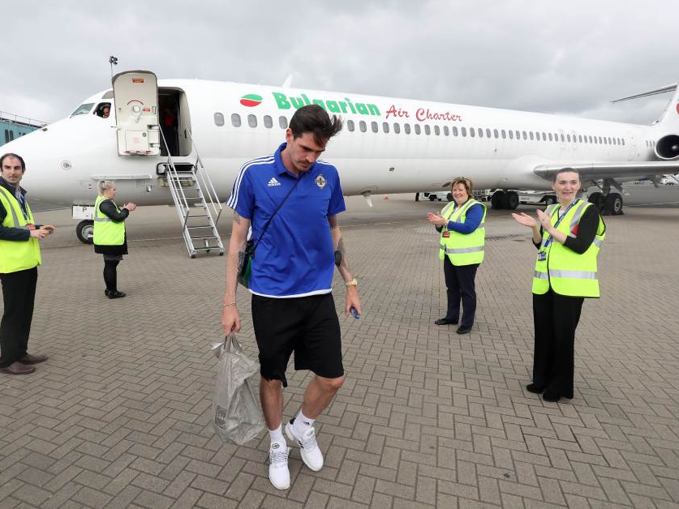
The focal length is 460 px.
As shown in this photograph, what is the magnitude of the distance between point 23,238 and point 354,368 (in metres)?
3.09

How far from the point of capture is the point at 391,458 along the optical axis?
2872 mm

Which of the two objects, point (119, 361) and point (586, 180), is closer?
point (119, 361)

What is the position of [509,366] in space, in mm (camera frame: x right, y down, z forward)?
(1579, 1047, 4271)

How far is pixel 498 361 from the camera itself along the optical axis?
14.4 feet

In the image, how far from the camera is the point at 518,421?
330 cm

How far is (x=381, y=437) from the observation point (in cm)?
310

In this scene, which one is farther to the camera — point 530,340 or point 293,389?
point 530,340

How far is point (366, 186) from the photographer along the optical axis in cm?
1418

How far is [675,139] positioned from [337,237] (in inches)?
1111

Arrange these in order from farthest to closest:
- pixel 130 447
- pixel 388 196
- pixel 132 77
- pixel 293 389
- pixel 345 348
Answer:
pixel 388 196, pixel 132 77, pixel 345 348, pixel 293 389, pixel 130 447

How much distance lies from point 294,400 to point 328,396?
1079 mm

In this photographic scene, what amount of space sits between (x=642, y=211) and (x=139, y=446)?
24.4 metres

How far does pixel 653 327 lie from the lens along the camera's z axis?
17.4 feet

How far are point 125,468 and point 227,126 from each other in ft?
31.5

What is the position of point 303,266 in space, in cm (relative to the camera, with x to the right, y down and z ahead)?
(-19, 6, 248)

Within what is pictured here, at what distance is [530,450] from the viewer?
296cm

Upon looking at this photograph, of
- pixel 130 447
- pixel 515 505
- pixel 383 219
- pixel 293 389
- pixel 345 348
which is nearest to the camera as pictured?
pixel 515 505

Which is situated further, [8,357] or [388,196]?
[388,196]

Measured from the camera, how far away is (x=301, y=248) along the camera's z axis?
2.47 metres

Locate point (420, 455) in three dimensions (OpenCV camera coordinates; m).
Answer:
(0.51, 1.28, 2.90)

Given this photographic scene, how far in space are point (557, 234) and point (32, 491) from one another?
3.66m

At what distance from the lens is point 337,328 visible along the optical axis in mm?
2619
